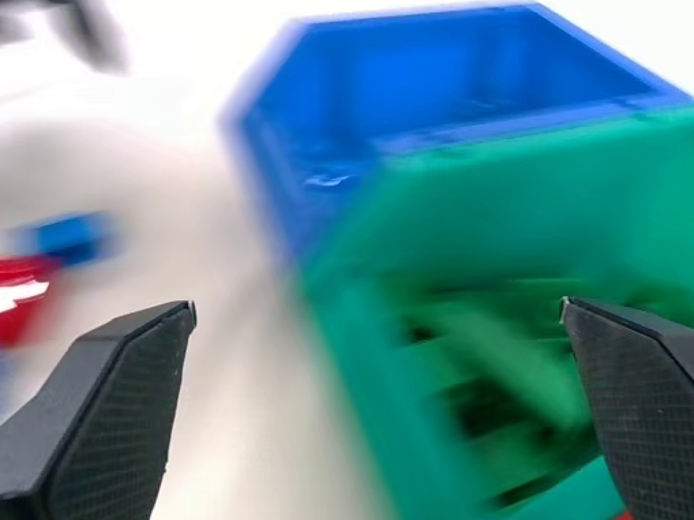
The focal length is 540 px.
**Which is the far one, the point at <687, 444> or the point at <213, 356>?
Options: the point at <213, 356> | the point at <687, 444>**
the point at <213, 356>

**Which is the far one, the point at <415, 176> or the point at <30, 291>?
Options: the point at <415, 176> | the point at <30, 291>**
the point at <30, 291>

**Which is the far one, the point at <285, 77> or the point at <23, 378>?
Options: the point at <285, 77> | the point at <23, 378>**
the point at <285, 77>

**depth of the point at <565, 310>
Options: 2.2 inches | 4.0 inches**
4.0 inches

